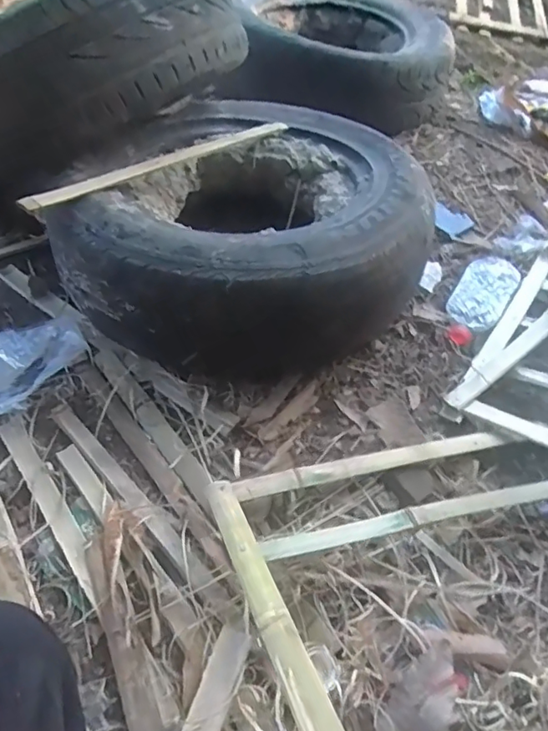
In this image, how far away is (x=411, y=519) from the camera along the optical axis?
60.0 cm

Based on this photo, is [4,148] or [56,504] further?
[4,148]

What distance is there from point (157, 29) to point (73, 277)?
1.244ft

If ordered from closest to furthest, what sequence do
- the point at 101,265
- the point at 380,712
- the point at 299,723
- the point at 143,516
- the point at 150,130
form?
the point at 299,723, the point at 380,712, the point at 143,516, the point at 101,265, the point at 150,130

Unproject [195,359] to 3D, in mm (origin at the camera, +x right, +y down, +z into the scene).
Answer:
(-100, -8, 696)

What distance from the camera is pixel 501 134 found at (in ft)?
4.575

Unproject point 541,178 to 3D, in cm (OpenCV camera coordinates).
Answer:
(63.1, -44.2, 127.8)

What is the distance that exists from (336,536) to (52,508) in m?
0.325

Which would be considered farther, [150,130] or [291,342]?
[150,130]

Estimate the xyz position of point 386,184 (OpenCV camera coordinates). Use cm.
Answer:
(16.4, -26.4, 79.4)

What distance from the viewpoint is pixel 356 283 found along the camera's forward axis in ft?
2.205

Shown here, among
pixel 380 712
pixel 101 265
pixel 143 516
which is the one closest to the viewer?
pixel 380 712

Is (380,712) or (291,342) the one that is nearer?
(380,712)

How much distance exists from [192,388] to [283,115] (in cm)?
56.9

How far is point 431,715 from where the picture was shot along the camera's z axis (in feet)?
1.570

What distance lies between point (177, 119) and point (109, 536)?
71.7 centimetres

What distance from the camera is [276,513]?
64.0 centimetres

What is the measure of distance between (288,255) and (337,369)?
203mm

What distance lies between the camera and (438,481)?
2.250 feet

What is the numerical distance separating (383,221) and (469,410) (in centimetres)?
28.5

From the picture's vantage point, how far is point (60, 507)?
2.063 ft

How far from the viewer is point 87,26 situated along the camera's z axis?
0.692 meters

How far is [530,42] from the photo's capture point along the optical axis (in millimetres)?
1924
